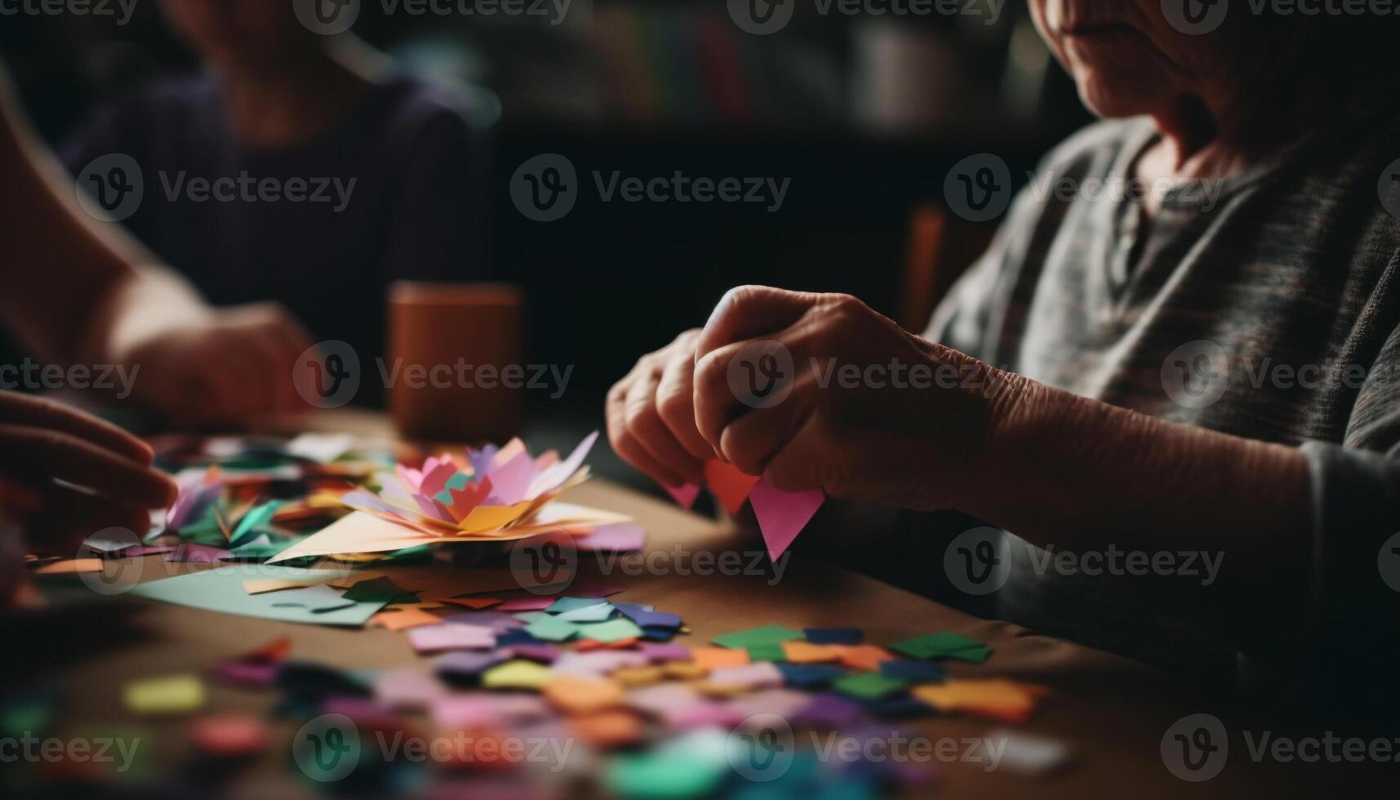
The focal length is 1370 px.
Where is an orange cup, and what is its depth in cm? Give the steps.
Location: (455, 360)
Edges: (448, 283), (464, 442)
Apparent size = sqrt((464 - 448)^2 + (442 - 283)^2) = 160 px
Real size: about 9.9 cm
Distance from the camera = focal length * real size / apparent size = 1370 * 9.9 / 160 = 84.8 cm
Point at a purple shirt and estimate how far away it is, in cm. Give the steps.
Location: (304, 203)
Edges: (68, 166), (481, 224)
Apparent size = sqrt((481 - 68)^2 + (224 - 166)^2) = 417 px
Real size: about 38.5 cm
Distance from the camera = focal length * real size / apparent size = 1370 * 38.5 / 417 = 126.5 cm
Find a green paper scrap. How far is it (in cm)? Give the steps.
Location: (245, 604)
Edges: (133, 587), (383, 607)
Apparent size = sqrt((383 - 133)^2 + (607 - 587)^2) = 251 px
Real size: about 9.4 cm
Distance from the camera = focal length * real size / apparent size = 1370 * 9.4 / 251 = 51.3 cm
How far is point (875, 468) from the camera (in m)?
0.510
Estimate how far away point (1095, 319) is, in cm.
74.2
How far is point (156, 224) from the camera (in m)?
1.344
